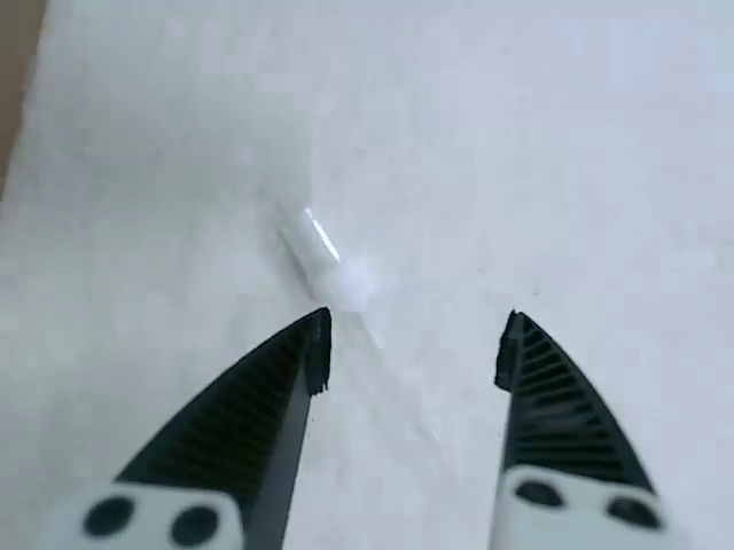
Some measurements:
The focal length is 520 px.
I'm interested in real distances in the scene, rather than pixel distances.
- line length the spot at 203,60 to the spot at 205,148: 32 millimetres
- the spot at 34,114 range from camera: 180 millimetres
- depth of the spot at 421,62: 216 millimetres
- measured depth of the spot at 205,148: 194 millimetres
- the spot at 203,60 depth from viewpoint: 194 millimetres
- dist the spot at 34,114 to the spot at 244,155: 71 millimetres
